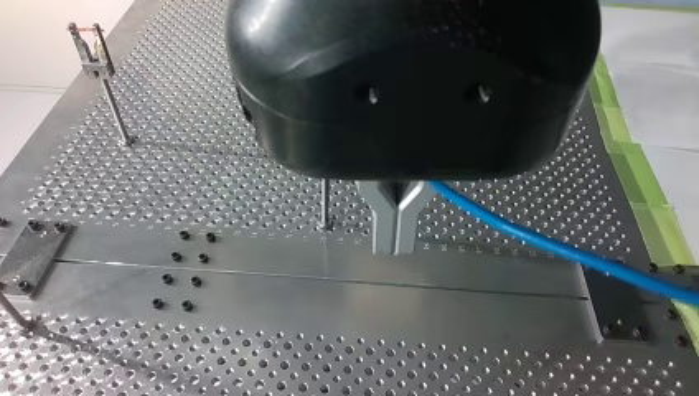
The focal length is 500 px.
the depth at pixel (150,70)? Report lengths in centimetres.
That's 79.6 centimetres.
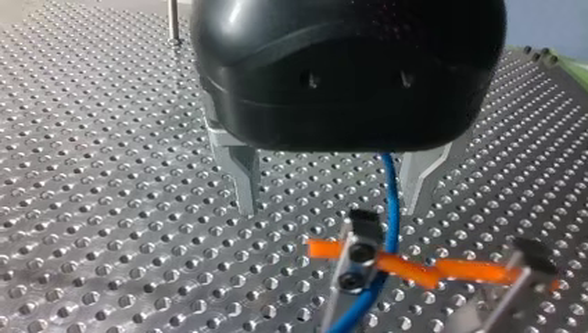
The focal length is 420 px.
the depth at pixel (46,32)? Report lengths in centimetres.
That's 51.3 centimetres.
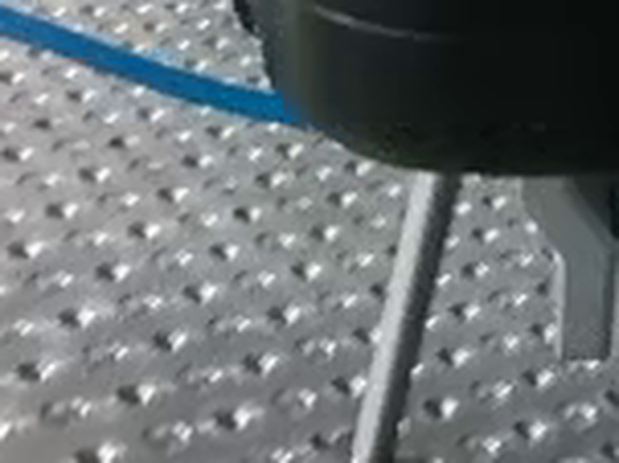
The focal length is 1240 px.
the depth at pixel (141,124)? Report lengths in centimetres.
That's 36.1 centimetres.
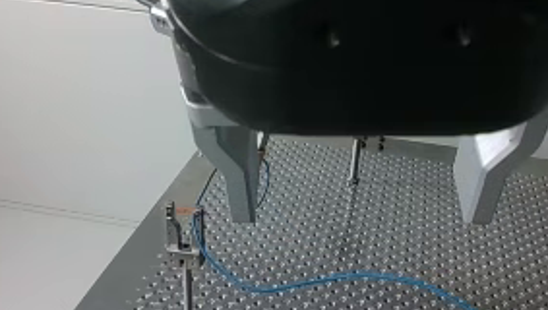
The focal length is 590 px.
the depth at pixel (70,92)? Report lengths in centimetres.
That's 168.7 centimetres.
